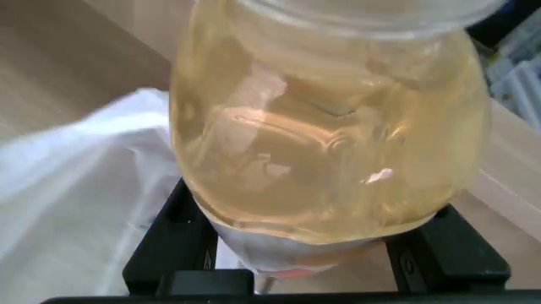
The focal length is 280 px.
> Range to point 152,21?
14 inches.
